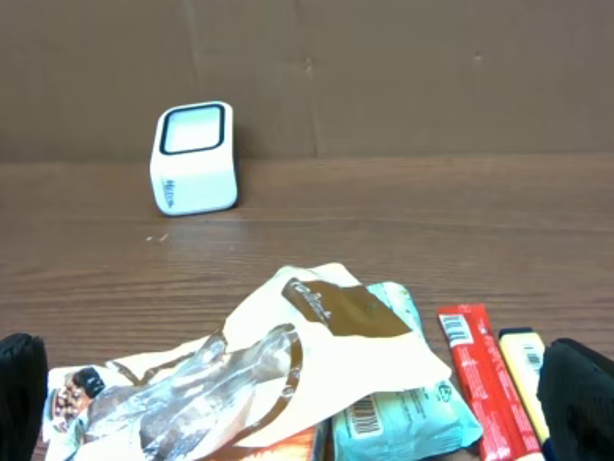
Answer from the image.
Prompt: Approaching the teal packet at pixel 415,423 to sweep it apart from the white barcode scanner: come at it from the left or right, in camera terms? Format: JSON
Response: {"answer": "left"}

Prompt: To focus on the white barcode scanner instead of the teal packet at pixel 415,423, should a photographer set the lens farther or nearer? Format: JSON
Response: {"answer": "farther"}

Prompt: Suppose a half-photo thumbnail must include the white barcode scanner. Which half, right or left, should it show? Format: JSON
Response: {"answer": "left"}

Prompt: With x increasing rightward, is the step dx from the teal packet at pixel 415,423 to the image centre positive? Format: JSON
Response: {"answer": "no"}

